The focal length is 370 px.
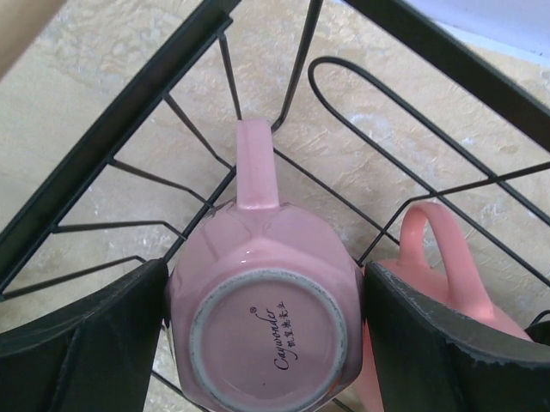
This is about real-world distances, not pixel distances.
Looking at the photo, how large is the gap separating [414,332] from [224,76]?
0.223m

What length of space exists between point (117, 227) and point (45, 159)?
68 mm

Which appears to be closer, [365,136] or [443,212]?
[443,212]

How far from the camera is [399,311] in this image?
0.099m

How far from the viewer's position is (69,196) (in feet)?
0.361

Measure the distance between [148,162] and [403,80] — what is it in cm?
19.0

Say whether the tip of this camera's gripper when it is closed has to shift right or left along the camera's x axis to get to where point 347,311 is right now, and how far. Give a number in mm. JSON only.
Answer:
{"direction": "right", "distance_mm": 27}

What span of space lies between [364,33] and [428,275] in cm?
18.0

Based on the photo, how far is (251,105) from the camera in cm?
26.1

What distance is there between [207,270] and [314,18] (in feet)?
0.338

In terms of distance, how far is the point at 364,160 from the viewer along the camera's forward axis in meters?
0.262

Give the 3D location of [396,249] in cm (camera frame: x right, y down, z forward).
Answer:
(8.6, 3.1, 25.8)

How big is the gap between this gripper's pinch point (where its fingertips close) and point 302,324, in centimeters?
3.6

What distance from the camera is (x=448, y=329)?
7.9 centimetres

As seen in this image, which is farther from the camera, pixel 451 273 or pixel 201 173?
pixel 201 173

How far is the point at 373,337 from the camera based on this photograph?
126 millimetres

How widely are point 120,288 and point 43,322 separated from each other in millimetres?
25

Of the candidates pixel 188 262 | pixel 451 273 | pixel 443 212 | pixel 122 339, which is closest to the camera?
pixel 122 339

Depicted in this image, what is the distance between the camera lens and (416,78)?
26.5 cm

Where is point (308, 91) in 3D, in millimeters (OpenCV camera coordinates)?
(24, -81, 263)

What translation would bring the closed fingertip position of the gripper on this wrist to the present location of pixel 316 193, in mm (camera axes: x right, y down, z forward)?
(33, -34, 112)

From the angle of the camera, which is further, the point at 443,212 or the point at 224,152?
the point at 224,152

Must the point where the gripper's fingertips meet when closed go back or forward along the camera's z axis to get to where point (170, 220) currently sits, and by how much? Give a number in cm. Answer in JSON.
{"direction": "forward", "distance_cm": 10.7}

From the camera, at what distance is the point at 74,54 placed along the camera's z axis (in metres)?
0.259

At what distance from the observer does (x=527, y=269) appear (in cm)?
26.2

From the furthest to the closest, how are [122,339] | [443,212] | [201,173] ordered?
1. [201,173]
2. [443,212]
3. [122,339]

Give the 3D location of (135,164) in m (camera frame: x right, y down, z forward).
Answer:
(-0.096, -0.029, 0.257)
